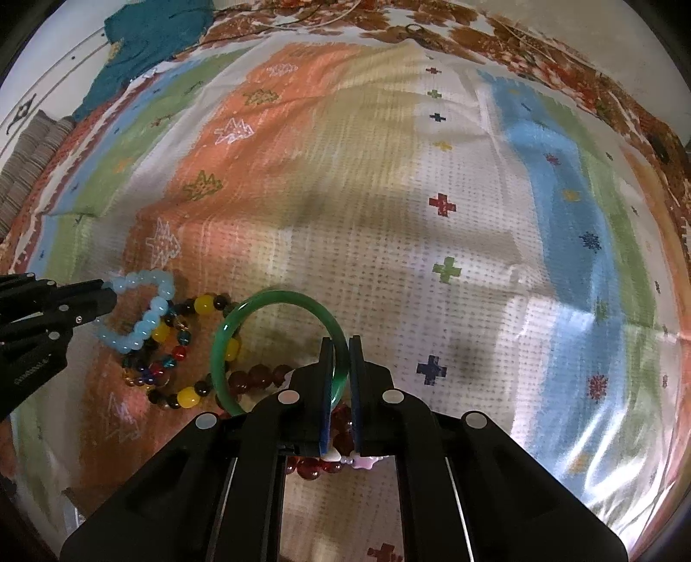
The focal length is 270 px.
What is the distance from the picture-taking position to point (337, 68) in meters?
0.248

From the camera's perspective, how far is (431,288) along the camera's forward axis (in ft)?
0.465

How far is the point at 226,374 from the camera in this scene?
0.442 feet

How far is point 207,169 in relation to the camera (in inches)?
7.51

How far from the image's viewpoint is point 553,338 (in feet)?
0.416

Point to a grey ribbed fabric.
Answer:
[30,156]

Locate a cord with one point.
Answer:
(333, 20)

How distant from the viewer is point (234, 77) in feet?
0.829

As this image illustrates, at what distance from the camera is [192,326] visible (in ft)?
0.471

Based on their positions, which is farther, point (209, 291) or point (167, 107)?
point (167, 107)

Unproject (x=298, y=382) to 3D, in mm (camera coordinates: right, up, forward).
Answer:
(-16, -35, 88)

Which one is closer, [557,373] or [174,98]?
[557,373]

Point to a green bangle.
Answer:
[276,298]

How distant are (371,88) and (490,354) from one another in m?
0.272

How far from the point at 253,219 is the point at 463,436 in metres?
0.155

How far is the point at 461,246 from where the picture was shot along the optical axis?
0.147 meters

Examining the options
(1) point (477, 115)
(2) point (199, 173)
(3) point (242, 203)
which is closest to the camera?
(3) point (242, 203)

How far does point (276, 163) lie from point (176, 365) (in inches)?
6.28

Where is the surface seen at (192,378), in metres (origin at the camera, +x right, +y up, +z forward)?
(-0.091, -0.057, 0.132)

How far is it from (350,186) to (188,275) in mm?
124
